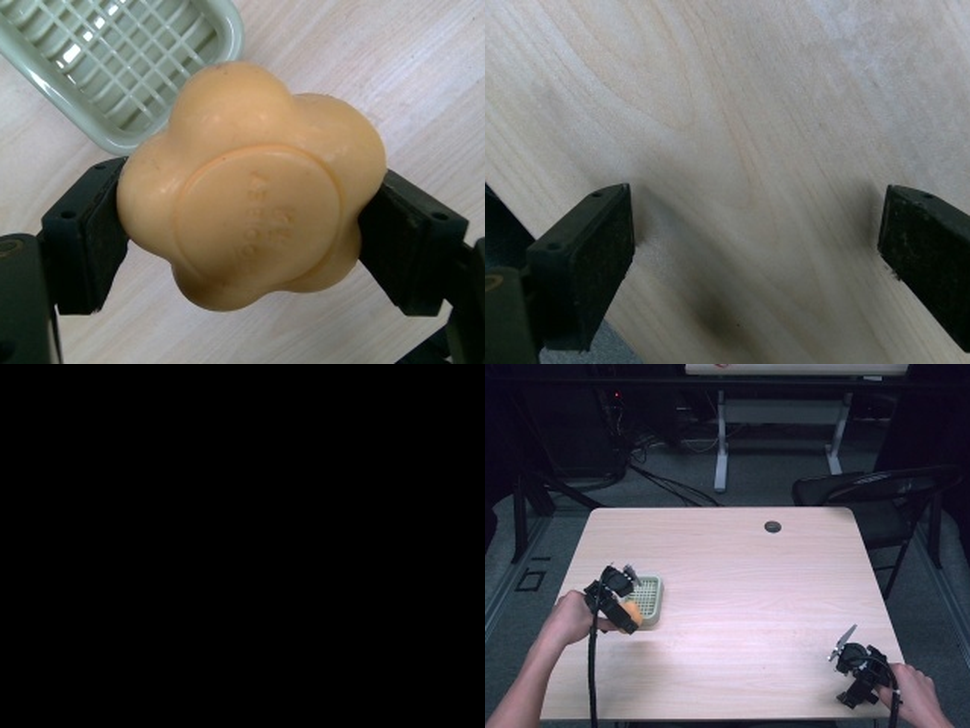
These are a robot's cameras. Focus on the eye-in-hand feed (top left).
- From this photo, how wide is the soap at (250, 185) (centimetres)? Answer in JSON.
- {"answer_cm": 6.5}
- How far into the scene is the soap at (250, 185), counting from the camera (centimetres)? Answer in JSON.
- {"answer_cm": 7.2}
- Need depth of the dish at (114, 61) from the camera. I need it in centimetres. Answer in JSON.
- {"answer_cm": 16.9}
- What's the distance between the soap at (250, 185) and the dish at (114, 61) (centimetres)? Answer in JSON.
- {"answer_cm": 13.0}
